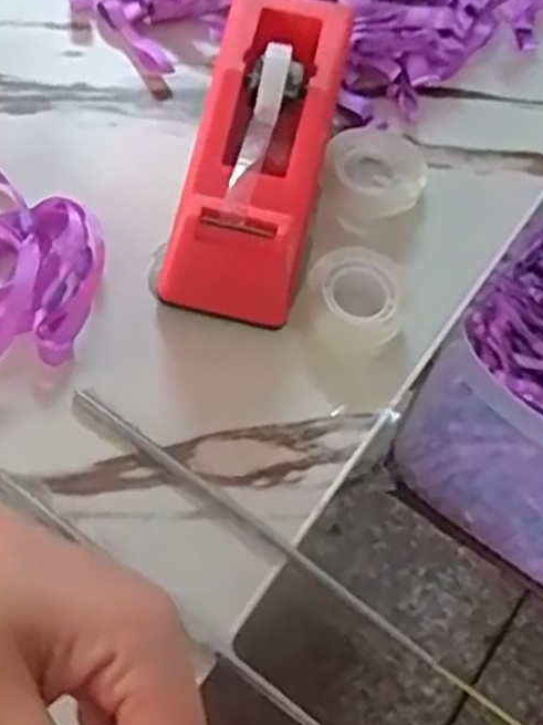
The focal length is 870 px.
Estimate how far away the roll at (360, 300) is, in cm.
40.0
